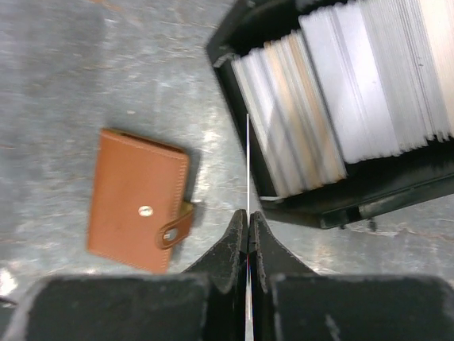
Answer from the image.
Edge to edge, the card holder spans 84 mm.
For the black tray versus the card holder, the deeper object is the card holder.
The Euclidean distance from the black tray at 379,186 to the card holder at 140,214 measures 179 mm.
